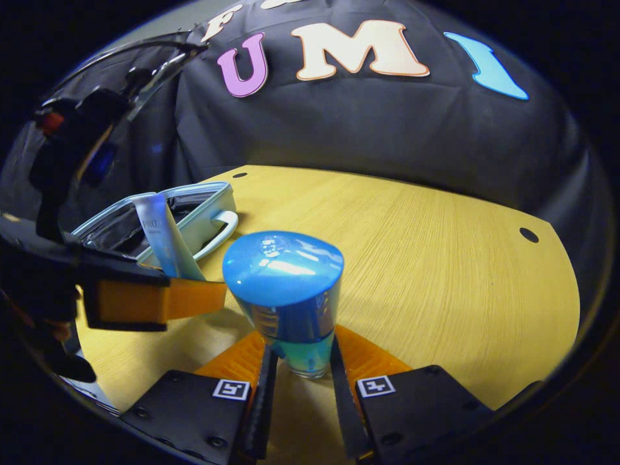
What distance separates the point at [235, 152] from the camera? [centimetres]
about 83.7 cm
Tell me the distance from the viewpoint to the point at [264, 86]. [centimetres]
about 53.8 cm
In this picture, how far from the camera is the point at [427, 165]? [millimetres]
about 469 mm
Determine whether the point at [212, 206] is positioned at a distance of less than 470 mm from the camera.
yes
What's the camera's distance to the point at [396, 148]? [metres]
about 0.490 m
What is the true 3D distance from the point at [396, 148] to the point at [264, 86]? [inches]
about 19.8 in
